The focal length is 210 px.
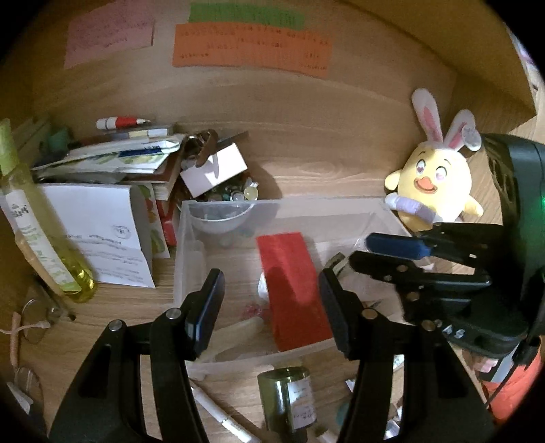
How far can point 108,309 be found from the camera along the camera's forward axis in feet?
0.553

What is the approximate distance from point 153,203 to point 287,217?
0.501ft

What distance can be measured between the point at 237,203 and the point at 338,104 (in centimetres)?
21.6

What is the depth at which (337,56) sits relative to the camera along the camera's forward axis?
0.715ft

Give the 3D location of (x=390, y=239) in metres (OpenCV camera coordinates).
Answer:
(0.099, 0.015, 0.154)

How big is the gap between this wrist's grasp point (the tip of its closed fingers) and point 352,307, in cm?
6.2

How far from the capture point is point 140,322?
0.171 m

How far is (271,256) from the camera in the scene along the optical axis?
217 mm

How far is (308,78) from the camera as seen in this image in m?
0.238

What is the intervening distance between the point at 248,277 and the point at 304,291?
74 mm

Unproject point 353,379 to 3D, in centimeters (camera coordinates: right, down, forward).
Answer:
(8.1, 15.7, 15.3)

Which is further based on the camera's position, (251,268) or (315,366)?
(251,268)

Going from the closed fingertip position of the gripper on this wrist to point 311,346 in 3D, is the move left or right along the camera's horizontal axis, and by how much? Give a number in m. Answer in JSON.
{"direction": "right", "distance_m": 0.026}

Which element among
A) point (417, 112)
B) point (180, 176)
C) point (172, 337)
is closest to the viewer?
point (172, 337)

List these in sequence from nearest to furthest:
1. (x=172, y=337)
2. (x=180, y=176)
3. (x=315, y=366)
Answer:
(x=172, y=337)
(x=315, y=366)
(x=180, y=176)

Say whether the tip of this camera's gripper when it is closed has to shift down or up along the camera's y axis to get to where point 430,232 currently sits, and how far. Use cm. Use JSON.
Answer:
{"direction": "up", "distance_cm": 2.5}

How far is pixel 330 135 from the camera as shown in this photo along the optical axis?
30.7 cm

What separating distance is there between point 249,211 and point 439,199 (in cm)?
30.7

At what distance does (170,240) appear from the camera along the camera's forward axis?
0.758ft

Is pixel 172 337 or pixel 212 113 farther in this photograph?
pixel 212 113

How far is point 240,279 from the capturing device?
0.235 metres

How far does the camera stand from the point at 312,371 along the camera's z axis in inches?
6.39

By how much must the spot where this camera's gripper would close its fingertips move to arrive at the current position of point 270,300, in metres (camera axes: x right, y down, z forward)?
(-0.001, 0.038, 0.053)

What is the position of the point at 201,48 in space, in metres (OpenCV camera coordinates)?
(-0.086, -0.212, 0.181)

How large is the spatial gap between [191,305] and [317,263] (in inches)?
8.26

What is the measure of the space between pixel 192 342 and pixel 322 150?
12.70 inches

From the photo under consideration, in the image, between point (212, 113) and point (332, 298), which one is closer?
point (332, 298)
